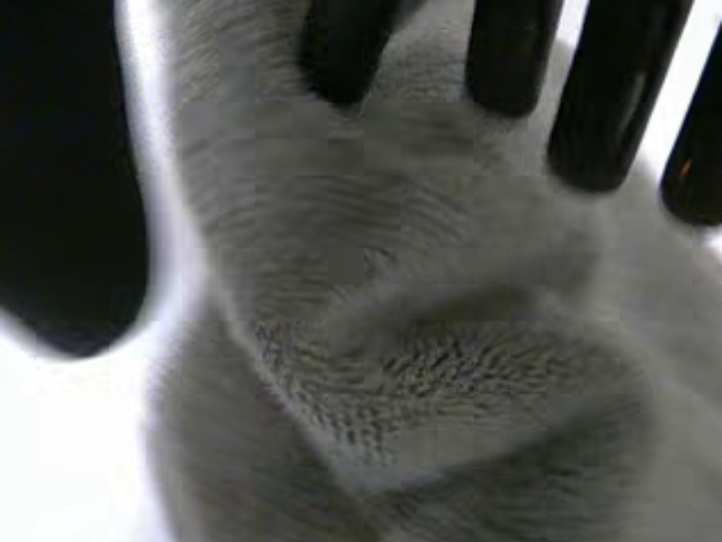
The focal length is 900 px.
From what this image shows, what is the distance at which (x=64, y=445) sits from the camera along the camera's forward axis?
0.790ft

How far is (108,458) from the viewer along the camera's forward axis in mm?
241

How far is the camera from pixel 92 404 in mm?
249

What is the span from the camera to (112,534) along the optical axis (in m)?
0.230
